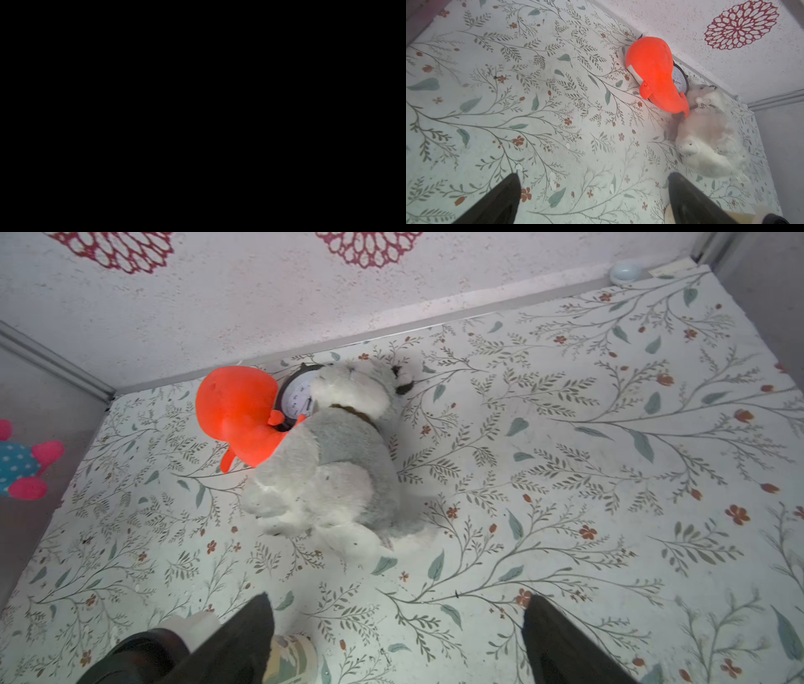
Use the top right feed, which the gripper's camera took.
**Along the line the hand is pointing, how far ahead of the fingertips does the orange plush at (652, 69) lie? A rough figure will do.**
approximately 28 cm

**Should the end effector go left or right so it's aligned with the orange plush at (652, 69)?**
right

